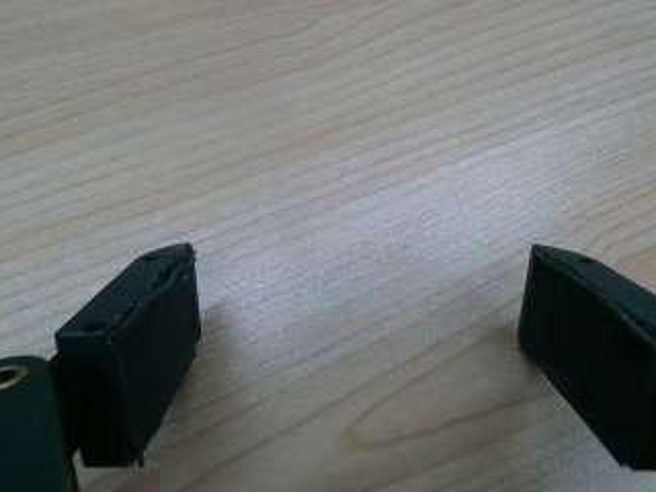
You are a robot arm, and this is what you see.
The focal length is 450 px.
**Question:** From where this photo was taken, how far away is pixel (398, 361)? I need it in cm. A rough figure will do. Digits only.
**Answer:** 10

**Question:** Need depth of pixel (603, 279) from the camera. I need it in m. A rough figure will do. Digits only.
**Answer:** 0.07

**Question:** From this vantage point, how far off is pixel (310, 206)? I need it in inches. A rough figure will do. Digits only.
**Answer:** 5

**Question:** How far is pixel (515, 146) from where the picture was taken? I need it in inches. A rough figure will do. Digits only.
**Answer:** 5

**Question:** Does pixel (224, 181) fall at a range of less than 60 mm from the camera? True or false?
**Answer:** False.

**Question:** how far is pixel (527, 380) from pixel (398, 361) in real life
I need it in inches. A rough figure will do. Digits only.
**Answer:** 1

